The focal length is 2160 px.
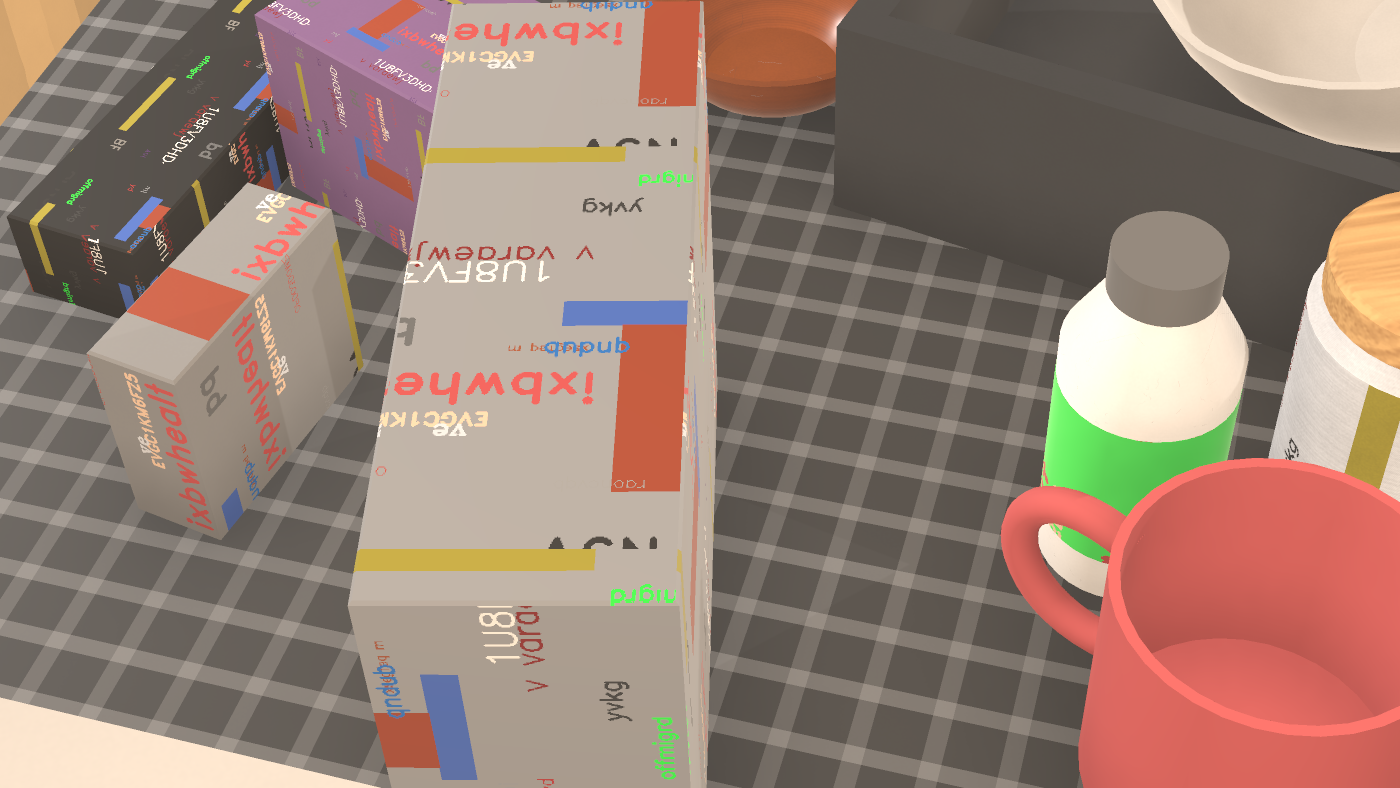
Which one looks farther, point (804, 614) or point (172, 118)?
point (172, 118)

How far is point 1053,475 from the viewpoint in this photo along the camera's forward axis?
23.75 inches

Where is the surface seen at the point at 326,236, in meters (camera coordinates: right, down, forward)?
(-0.111, -0.047, 0.644)

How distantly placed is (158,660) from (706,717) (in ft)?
0.524

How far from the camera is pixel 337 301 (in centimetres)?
66.2

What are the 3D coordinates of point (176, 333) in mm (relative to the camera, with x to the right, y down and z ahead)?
(-147, -17, 606)

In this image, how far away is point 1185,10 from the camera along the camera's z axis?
735mm

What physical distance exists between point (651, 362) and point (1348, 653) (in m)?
0.225

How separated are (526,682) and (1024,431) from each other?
25.4 centimetres

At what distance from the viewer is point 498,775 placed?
47.9 centimetres

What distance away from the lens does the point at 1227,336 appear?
0.562m

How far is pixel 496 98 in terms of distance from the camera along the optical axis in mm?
547

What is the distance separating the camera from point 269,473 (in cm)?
65.6

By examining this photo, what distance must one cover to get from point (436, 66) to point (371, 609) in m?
0.281

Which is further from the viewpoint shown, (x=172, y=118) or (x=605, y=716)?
(x=172, y=118)

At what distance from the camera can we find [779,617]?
616 millimetres

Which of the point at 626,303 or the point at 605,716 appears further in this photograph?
the point at 626,303
